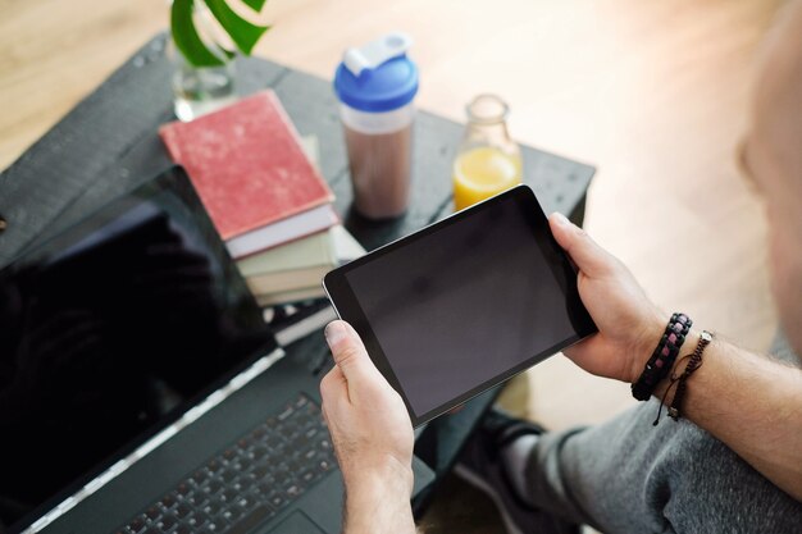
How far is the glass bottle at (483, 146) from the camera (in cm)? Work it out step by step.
Endpoints: (486, 93), (486, 199)
Physical size ≈ 14.2 cm
Apparent size = 199 − 93 = 106 px
Focal length ≈ 730 px
Depth = focal length × physical size ÷ apparent size = 730 × 14.2 ÷ 106 = 97.8 cm
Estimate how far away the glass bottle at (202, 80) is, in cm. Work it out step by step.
Endpoints: (194, 0), (205, 113)
Physical size ≈ 17.7 cm
Apparent size = √((205 − 194)² + (113 − 0)²) = 114 px
Depth = focal length × physical size ÷ apparent size = 730 × 17.7 ÷ 114 = 113.3 cm
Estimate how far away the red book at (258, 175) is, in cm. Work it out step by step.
Endpoints: (214, 110), (288, 241)
Physical size ≈ 19.3 cm
Apparent size = √((288 − 214)² + (241 − 110)²) = 150 px
Depth = focal length × physical size ÷ apparent size = 730 × 19.3 ÷ 150 = 93.9 cm
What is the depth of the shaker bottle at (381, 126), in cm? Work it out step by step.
Endpoints: (375, 40), (375, 219)
Physical size ≈ 22.0 cm
Apparent size = 219 − 40 = 179 px
Depth = focal length × physical size ÷ apparent size = 730 × 22.0 ÷ 179 = 89.7 cm
